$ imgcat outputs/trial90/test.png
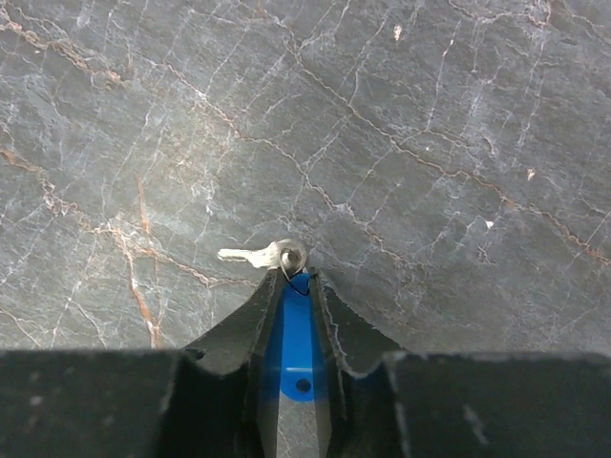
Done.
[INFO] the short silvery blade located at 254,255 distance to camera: 6.2 in
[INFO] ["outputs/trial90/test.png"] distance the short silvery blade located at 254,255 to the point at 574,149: 5.0 in
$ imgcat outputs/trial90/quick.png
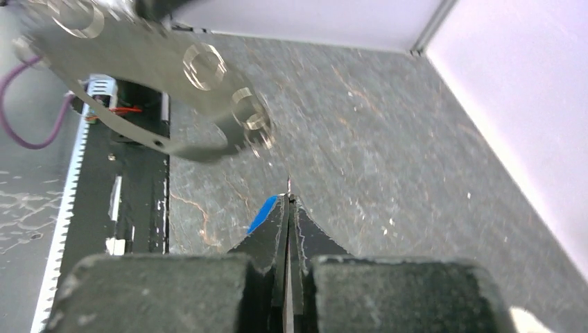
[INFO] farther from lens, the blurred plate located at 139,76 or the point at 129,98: the point at 129,98
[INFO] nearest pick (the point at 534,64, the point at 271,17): the point at 534,64
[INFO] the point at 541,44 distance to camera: 24.7 in
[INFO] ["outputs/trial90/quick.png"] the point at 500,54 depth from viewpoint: 27.8 in
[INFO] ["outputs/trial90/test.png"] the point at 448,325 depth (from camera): 6.2 in
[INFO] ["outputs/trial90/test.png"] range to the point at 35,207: 6.2 in
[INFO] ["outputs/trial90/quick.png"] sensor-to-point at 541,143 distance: 24.7 in
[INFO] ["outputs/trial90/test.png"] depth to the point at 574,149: 6.1 in
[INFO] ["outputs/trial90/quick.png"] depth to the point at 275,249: 3.2 in
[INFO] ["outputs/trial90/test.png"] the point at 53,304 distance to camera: 6.3 in
